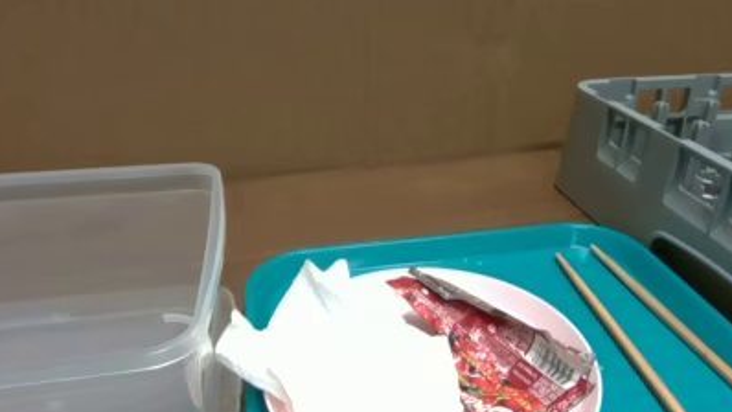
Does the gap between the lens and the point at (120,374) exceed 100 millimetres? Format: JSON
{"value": true}
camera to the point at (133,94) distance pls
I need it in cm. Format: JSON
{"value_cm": 56.2}
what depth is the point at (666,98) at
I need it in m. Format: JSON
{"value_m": 0.585}
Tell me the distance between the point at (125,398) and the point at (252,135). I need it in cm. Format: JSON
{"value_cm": 40.5}
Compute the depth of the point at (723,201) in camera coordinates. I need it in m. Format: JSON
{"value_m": 0.387}
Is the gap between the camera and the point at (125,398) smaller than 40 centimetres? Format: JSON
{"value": true}
